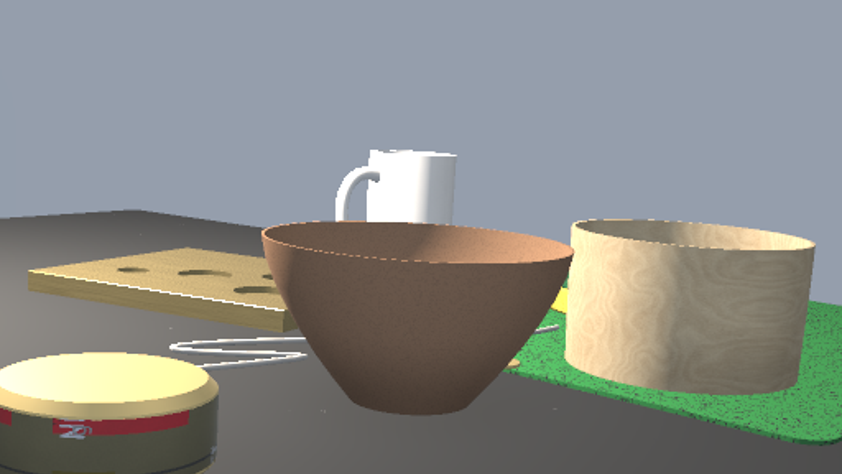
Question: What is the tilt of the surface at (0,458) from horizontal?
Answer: Roughly 90 degrees.

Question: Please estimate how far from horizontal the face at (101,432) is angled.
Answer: Roughly 90 degrees.

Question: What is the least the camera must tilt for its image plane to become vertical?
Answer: Roughly 7 degrees.

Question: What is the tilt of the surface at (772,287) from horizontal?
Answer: Roughly 89 degrees.

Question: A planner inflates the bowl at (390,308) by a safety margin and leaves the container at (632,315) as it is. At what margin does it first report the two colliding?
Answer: Roughly 4.1 cm.

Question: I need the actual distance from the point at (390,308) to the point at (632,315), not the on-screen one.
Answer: Roughly 16.8 cm.

